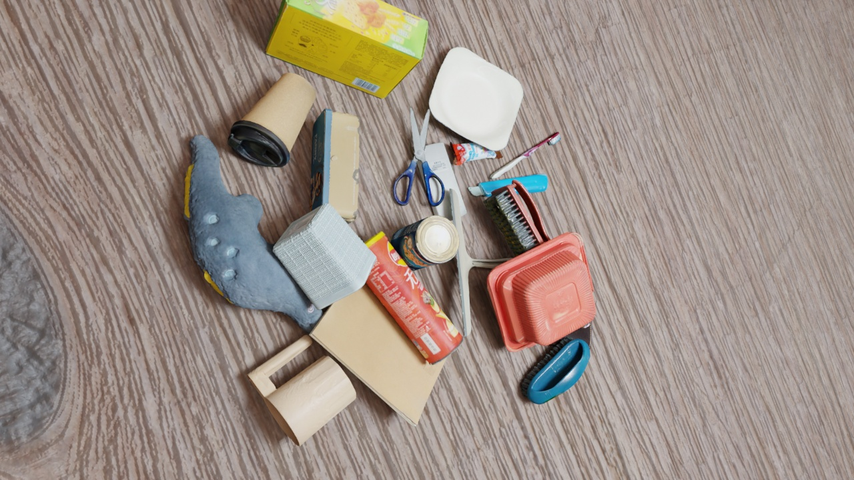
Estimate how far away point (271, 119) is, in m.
0.865
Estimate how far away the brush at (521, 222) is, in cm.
103.9
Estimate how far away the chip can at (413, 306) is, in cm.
95.2
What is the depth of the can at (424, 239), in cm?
96.6
